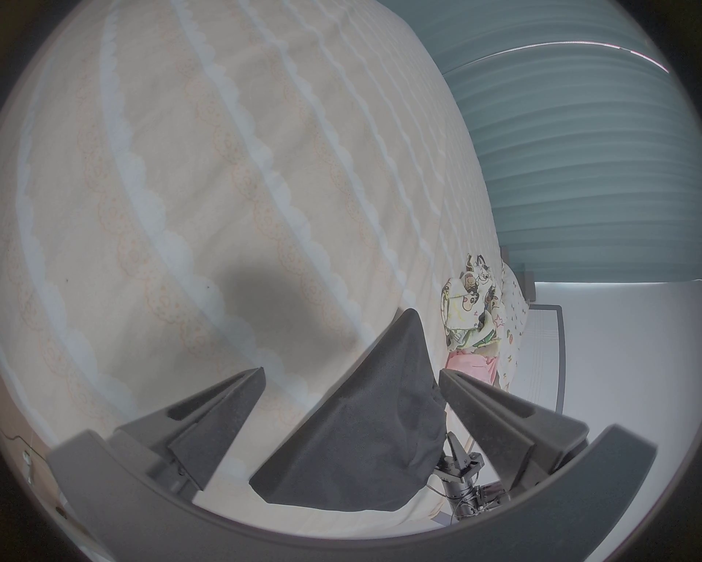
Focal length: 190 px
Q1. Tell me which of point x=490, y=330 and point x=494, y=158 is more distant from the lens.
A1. Point x=494, y=158

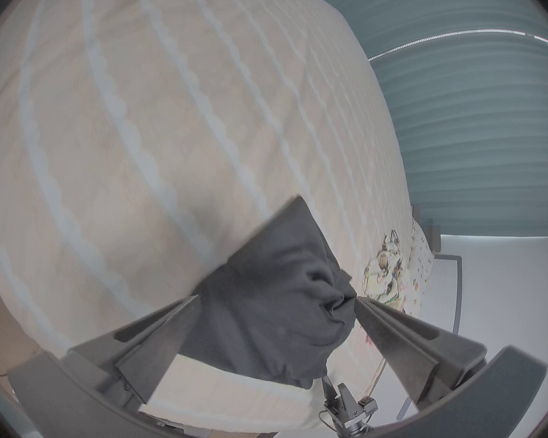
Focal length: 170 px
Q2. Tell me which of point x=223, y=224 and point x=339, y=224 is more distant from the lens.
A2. Point x=339, y=224

